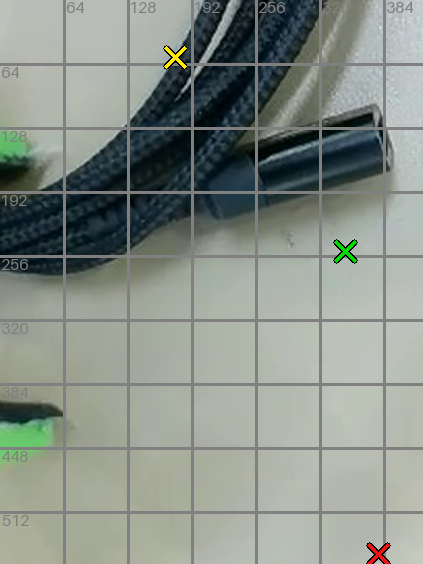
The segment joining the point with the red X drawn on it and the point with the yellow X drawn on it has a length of 10.2 cm.
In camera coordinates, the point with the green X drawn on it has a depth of 13.2 cm.
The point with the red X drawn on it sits 13.2 cm from the camera.
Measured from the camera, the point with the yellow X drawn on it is 14.0 cm away.
